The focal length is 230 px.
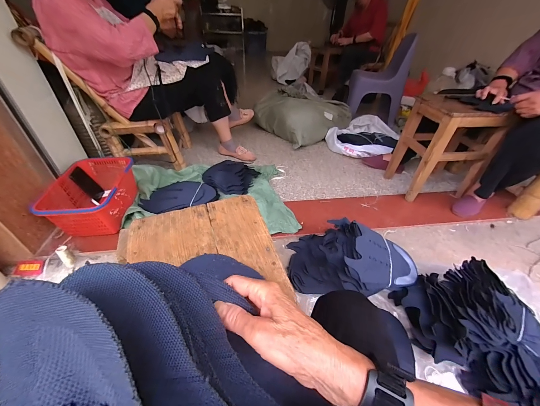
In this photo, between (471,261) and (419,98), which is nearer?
(471,261)

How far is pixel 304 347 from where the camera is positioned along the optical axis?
0.626ft

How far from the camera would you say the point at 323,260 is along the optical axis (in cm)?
78.5

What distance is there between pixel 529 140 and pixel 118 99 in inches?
59.97

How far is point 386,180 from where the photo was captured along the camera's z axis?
1211 mm

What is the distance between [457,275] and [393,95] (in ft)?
4.771

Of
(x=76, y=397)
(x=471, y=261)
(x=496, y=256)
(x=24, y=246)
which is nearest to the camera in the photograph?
(x=76, y=397)

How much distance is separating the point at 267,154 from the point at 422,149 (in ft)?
2.597

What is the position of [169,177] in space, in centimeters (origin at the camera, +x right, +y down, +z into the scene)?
(-50.6, -12.9, 117.2)

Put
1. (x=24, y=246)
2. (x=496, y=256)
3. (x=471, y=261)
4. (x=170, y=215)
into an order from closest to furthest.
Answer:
(x=170, y=215), (x=471, y=261), (x=24, y=246), (x=496, y=256)

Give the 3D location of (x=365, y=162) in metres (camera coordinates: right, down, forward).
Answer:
(0.544, -0.229, 1.317)

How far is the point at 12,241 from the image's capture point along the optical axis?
78.3 cm

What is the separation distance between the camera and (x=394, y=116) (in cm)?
177.3

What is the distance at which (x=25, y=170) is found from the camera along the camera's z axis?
2.591 feet

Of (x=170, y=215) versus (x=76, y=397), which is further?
(x=170, y=215)

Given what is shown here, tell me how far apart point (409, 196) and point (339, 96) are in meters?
1.538

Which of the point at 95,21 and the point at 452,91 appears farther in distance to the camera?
the point at 452,91

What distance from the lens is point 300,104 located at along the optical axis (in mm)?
1390

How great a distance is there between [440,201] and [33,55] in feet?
5.749

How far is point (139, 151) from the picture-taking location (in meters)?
1.127

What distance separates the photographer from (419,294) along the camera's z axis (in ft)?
2.250

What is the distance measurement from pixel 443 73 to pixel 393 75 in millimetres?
313

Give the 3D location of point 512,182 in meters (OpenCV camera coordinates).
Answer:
(0.894, -0.076, 0.854)
